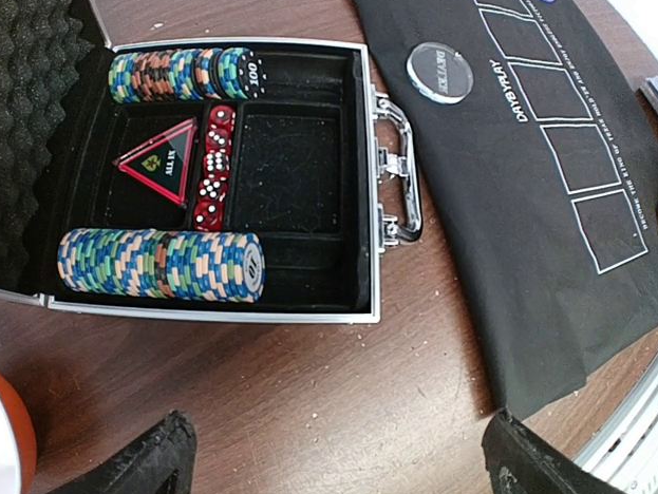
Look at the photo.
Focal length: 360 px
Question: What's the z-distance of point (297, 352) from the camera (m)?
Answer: 0.216 m

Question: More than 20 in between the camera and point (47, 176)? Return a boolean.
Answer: false

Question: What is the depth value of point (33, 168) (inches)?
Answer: 6.6 in

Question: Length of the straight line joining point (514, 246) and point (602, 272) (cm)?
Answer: 10.6 cm

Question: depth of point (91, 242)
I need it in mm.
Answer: 175 mm

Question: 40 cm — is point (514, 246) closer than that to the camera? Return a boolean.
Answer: true

